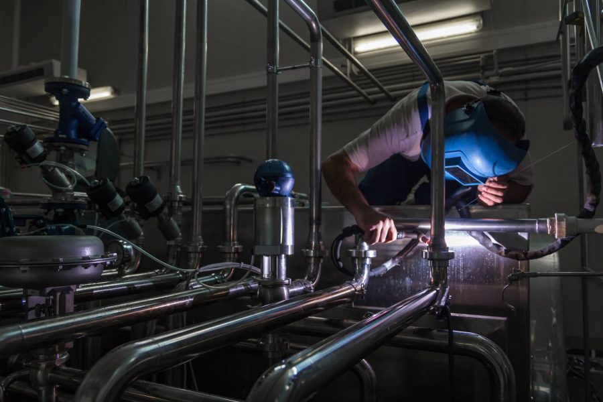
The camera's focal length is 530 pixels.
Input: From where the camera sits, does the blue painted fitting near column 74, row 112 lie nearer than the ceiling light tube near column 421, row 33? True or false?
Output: True
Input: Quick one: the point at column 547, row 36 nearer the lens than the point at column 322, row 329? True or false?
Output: False
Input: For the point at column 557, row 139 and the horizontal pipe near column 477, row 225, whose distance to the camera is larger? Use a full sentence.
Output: Of the pair the point at column 557, row 139 and the horizontal pipe near column 477, row 225, the one farther out is the point at column 557, row 139.
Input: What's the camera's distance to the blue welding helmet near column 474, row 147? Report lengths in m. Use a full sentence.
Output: From the lens, the blue welding helmet near column 474, row 147 is about 1.77 m away.
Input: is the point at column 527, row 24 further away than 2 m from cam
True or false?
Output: True
